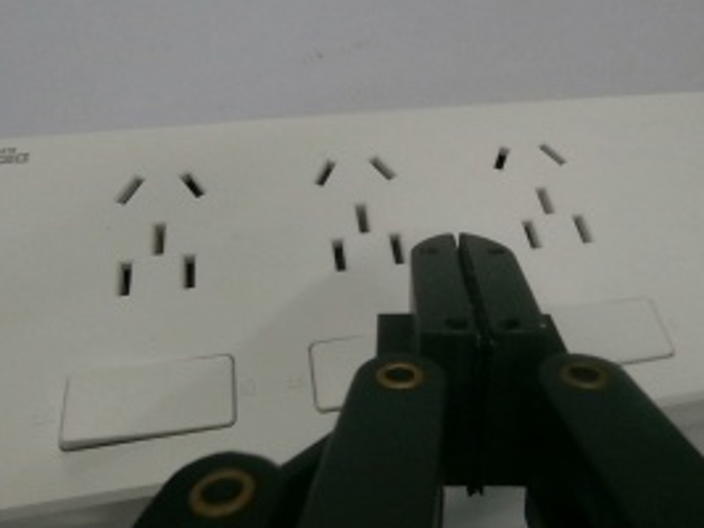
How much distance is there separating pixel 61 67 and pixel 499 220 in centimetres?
15.0

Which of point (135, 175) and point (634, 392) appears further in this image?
point (135, 175)

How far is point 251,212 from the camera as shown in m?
0.13

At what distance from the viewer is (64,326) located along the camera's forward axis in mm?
115

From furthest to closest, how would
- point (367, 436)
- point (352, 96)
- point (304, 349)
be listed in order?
point (352, 96) > point (304, 349) > point (367, 436)

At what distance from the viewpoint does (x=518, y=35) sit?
0.20 meters

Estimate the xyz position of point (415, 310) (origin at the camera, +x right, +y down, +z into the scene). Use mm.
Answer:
(10, 7, 85)

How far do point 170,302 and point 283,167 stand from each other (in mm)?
41

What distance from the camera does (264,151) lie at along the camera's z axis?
0.14 metres

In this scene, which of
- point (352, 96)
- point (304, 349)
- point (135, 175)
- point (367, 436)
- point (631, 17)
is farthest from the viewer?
point (631, 17)

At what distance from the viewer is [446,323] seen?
81 millimetres

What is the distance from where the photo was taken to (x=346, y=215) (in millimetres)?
130

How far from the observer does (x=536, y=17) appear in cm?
21.1

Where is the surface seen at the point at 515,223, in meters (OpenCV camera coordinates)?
(0.038, -0.009, 0.129)

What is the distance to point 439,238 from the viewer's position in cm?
12.3

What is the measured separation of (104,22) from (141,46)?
0.062 ft

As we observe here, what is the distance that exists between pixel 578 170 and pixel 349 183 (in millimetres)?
57

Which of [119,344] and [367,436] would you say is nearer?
[367,436]

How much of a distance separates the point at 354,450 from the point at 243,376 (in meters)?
0.05

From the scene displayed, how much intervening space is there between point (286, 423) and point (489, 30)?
0.541 ft

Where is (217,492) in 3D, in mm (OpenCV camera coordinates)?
(-14, 24, 61)

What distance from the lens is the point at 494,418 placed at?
3.08 inches

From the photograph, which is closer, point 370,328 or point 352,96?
point 370,328
